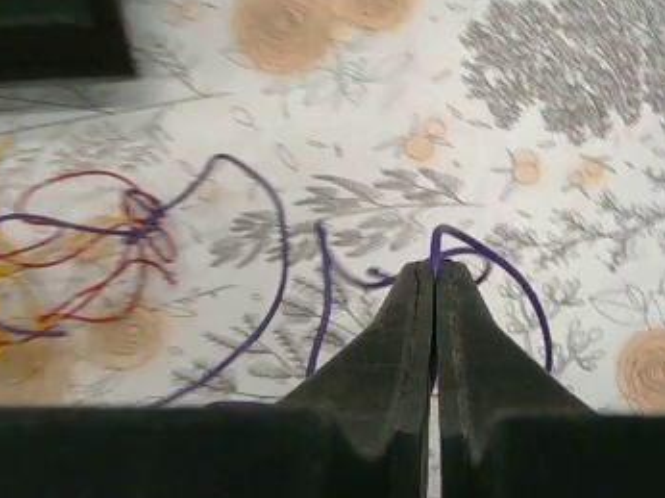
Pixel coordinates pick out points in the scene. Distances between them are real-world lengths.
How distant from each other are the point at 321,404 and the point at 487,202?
24.6 centimetres

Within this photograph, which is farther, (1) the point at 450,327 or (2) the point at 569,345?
(2) the point at 569,345

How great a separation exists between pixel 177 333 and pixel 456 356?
0.762ft

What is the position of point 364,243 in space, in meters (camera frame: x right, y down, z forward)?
(0.014, -0.003, 0.316)

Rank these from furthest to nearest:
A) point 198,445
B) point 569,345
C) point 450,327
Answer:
point 569,345, point 450,327, point 198,445

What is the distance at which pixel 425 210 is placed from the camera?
31.6 cm

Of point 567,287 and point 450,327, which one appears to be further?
point 567,287

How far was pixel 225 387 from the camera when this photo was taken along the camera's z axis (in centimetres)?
31.4

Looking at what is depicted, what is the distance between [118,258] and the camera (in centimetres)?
31.7

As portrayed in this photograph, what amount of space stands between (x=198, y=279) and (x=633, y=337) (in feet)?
0.599

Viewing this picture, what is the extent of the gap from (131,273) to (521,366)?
0.809 ft

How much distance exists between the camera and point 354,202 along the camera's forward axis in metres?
0.317

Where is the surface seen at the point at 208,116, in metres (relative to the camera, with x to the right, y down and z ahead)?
(-0.050, -0.055, 0.320)

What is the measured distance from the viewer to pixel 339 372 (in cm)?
9.4

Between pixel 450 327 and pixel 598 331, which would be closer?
pixel 450 327

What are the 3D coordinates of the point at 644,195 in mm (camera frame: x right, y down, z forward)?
(137, -23, 315)

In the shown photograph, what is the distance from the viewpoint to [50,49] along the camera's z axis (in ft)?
0.929

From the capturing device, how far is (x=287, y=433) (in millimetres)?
35

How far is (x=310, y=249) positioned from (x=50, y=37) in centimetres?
12.4

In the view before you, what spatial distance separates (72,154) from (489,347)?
0.847 feet

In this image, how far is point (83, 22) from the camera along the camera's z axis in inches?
10.82

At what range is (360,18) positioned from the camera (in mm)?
321

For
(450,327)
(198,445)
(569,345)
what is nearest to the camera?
(198,445)
